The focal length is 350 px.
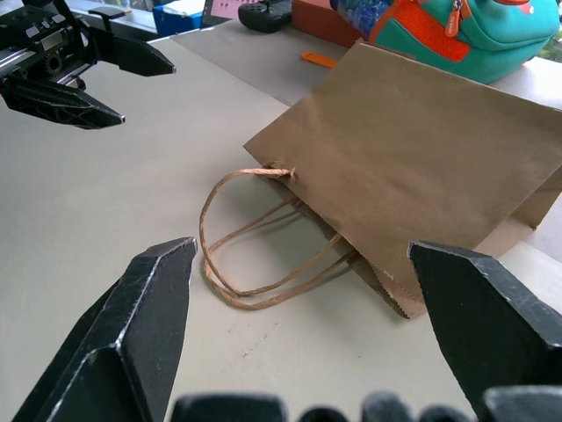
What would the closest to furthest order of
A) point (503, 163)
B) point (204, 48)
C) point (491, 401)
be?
point (491, 401)
point (503, 163)
point (204, 48)

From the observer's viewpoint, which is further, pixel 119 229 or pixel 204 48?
pixel 204 48

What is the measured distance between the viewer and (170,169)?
35.6 centimetres

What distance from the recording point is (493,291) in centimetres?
6.9

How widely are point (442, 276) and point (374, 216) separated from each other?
0.162m

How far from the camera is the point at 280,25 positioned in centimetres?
65.3

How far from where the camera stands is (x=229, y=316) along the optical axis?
0.234 meters

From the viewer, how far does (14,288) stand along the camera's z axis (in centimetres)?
25.8

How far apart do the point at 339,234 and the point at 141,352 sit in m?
0.207

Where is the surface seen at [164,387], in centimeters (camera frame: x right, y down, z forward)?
(-2.4, 3.7, 7.3)

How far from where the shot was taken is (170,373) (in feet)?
0.255

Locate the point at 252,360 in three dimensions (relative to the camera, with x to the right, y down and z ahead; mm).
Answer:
(-15, 92, 212)

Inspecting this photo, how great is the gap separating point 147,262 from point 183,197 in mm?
255

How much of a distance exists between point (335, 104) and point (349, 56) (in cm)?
5.8

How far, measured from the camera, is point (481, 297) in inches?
2.83

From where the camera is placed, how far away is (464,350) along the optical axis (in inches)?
3.04

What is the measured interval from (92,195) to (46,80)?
0.433 ft

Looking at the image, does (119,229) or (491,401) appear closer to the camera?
(491,401)

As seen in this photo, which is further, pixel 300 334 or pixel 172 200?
pixel 172 200

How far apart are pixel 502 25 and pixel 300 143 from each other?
12.20 inches

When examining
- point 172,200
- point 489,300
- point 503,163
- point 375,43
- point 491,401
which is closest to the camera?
point 491,401

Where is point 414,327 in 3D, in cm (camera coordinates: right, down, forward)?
(8.7, 7.3, 21.8)

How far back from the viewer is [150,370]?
67 mm
